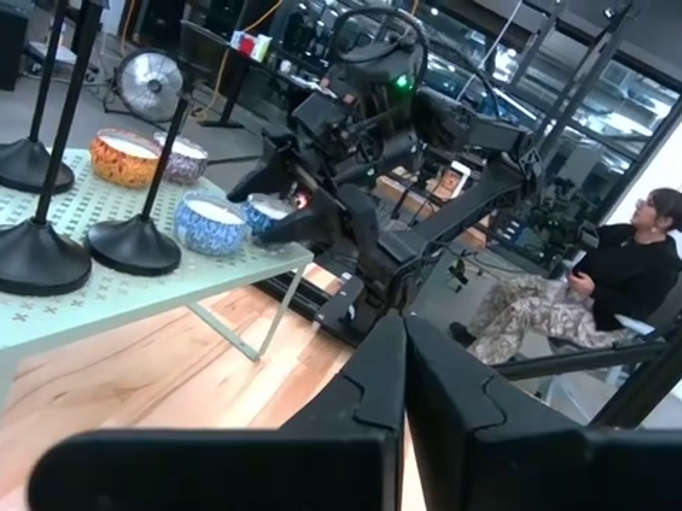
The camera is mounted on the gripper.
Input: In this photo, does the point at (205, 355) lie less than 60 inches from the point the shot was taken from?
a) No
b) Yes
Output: b
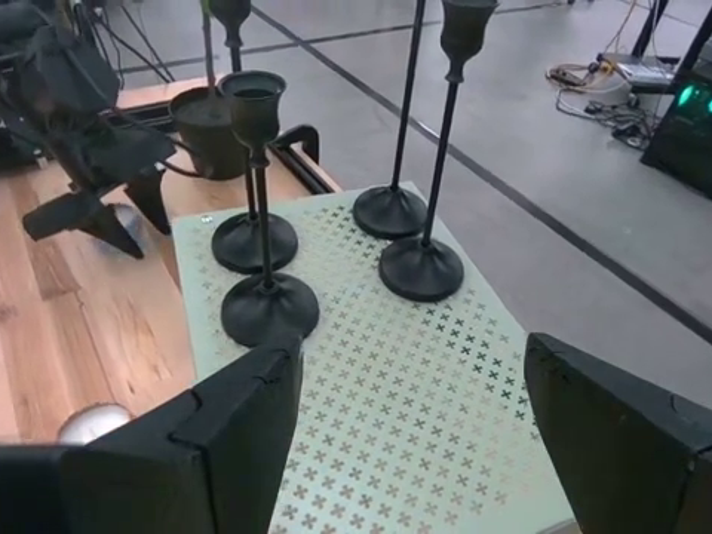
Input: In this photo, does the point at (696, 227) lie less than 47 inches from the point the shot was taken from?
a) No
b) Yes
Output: a
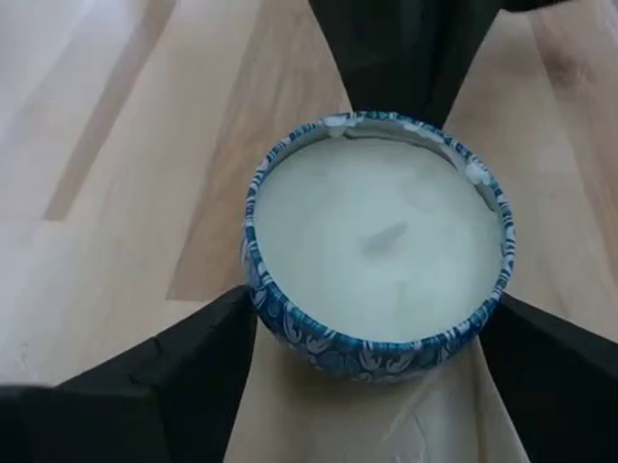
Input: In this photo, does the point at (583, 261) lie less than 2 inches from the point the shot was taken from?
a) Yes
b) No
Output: b
